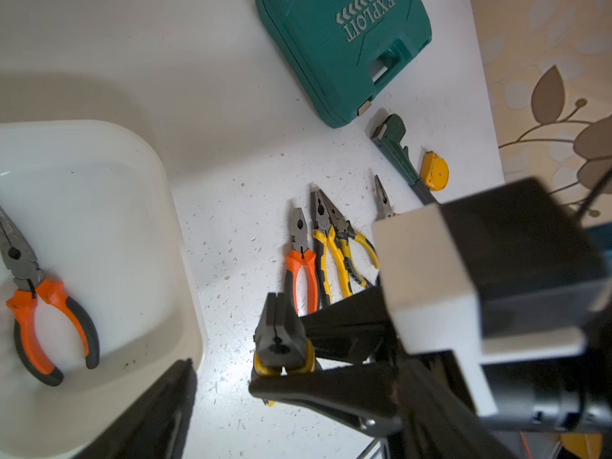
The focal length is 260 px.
Q1. How far does pixel [477, 49] lie from the point of view of this shot?
A1. 58.2 centimetres

Q2. distance from camera to pixel [40, 250]?
A2. 23.3 centimetres

Q3. If I'm looking through this camera, how far away is pixel [353, 212]?
A3. 41.7 centimetres

